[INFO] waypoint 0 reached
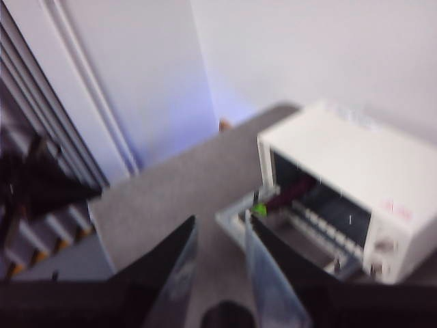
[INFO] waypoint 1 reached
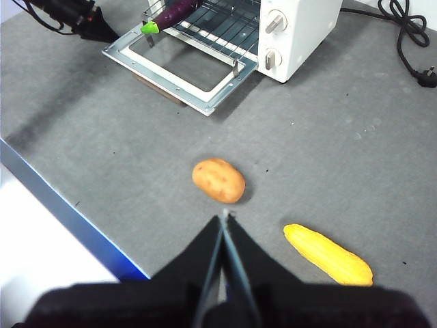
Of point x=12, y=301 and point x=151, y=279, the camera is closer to point x=151, y=279.
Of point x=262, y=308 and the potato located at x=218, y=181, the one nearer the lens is point x=262, y=308.
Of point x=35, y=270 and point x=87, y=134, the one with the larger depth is point x=87, y=134.
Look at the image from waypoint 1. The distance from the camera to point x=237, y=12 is 27.5 inches.
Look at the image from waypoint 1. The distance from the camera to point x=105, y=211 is 20.3 inches.
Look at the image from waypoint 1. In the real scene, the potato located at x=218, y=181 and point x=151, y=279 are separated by 15.6 inches, point to point.
